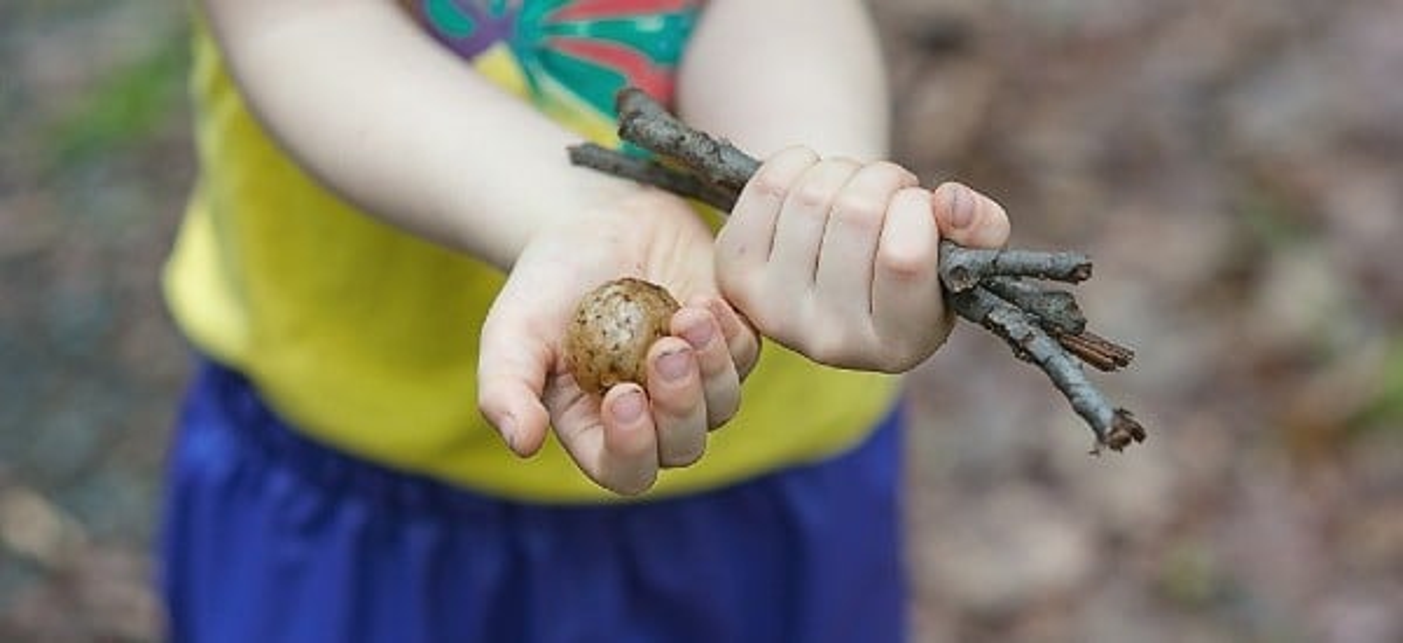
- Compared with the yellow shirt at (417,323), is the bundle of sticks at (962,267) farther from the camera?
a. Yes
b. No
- b. No
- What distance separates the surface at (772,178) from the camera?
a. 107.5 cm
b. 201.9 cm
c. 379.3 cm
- a. 107.5 cm
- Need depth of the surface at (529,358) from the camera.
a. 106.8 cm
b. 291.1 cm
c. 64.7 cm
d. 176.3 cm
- a. 106.8 cm
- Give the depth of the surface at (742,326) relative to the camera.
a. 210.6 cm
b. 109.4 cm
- b. 109.4 cm
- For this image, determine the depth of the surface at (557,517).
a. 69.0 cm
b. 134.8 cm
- b. 134.8 cm
